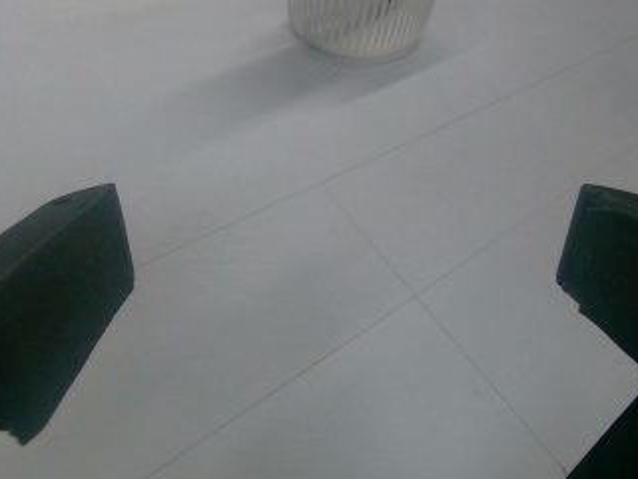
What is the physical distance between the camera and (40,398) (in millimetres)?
63

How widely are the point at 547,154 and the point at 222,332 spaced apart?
0.269 meters

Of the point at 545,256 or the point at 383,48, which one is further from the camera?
the point at 383,48

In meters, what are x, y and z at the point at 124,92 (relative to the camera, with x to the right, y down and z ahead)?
(-0.134, -0.101, 0.297)

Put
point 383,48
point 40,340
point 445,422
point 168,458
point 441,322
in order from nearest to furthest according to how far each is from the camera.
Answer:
point 40,340, point 168,458, point 445,422, point 441,322, point 383,48

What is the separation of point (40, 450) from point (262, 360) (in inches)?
3.85

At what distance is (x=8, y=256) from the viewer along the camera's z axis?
0.197ft

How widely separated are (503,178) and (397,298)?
13.1 cm

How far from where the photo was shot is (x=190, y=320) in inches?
8.51

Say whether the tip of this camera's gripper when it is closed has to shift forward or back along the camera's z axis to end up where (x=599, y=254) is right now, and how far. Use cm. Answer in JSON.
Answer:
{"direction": "back", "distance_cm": 3.0}

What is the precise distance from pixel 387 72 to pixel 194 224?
0.683ft

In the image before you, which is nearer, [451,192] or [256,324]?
[256,324]

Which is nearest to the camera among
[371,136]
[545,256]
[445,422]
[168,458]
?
[168,458]

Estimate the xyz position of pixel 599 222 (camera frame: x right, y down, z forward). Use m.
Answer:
(0.050, -0.003, 0.077)

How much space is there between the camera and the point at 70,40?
0.319m

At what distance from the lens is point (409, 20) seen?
0.339 m

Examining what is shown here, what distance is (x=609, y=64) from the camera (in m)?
0.408

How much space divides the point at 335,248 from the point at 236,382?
0.093 metres

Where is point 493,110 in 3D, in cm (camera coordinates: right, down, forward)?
(13.9, -10.3, 34.4)

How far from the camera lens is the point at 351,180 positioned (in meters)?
0.283

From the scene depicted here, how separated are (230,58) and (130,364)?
0.239 metres

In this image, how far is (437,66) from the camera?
0.366 metres

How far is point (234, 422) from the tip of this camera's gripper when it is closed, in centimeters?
12.9

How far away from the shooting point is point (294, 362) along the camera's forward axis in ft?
0.697

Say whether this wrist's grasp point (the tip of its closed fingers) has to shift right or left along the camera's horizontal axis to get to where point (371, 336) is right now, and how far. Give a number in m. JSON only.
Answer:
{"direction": "right", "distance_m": 0.023}

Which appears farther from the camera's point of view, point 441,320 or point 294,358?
point 441,320

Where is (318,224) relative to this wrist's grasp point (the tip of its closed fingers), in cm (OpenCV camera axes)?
(-0.5, -0.4, 15.3)
